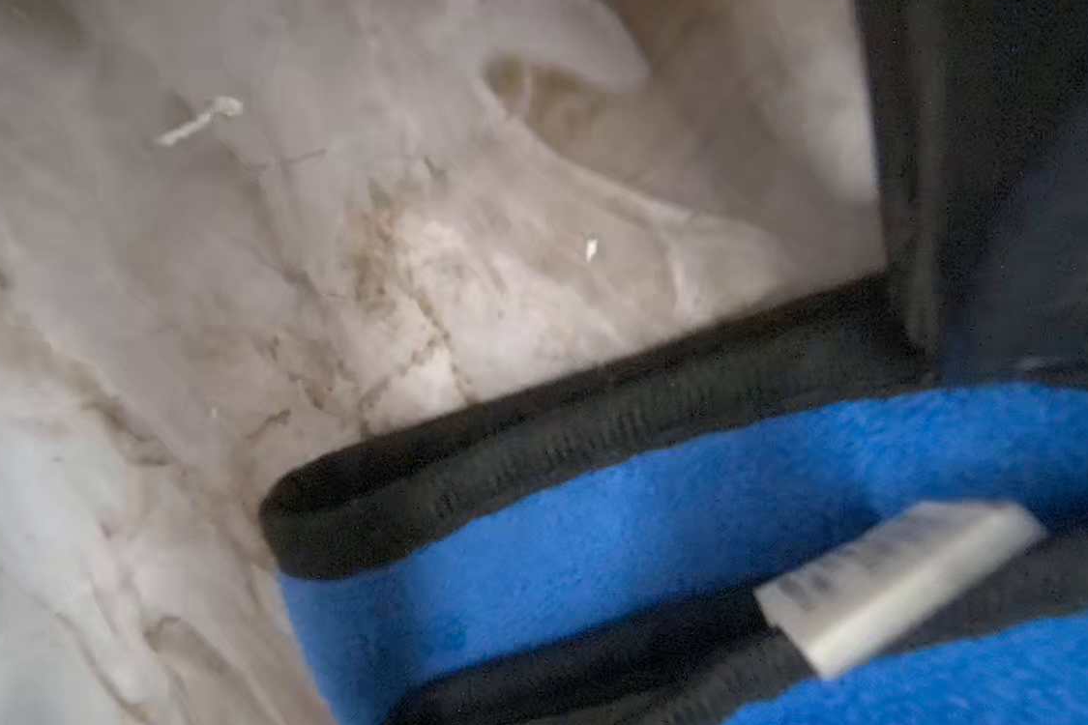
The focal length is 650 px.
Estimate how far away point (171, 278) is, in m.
0.109
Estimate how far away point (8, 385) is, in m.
0.124
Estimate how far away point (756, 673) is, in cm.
8.4
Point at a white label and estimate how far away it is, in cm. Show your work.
Location: (856, 599)
Opposite edges: (788, 637), (1027, 512)
Size in pixels = √((1027 - 788)² + (637 - 512)²) = 270 px
Actual size ≈ 3.1 cm
Distance = focal length · actual size / size in pixels = 650 · 3.1 / 270 = 7.5 cm
